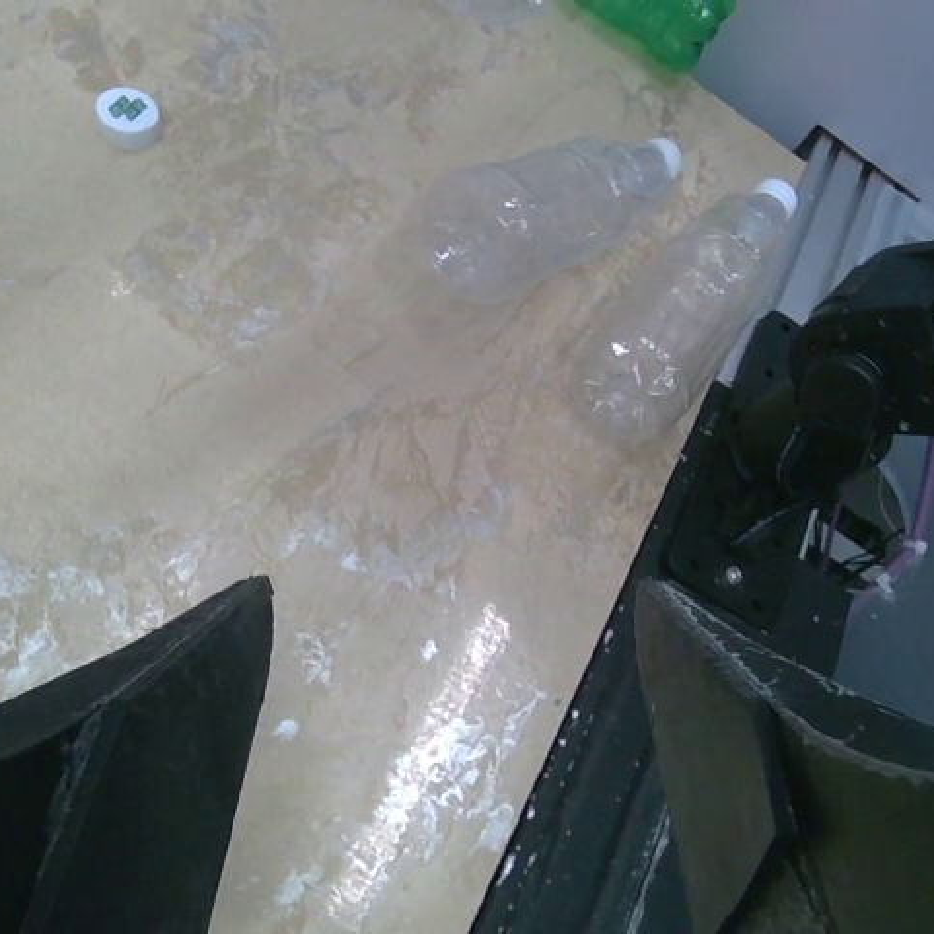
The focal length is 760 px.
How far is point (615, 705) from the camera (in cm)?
36.2
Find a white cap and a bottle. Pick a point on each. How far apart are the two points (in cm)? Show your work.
White cap: pixel (127, 115), depth ~ 37.8 cm
Bottle: pixel (508, 224), depth ~ 34.4 cm
Difference in the image plane ~ 20.3 cm
Depth difference = 37.8 - 34.4 = 3.4 cm
Straight-line distance = sqrt(difference in the image plane**2 + depth difference**2) = sqrt(20.3**2 + 3.4**2) = 20.6 cm
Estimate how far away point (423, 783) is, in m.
0.325
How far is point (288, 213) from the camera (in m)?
0.401
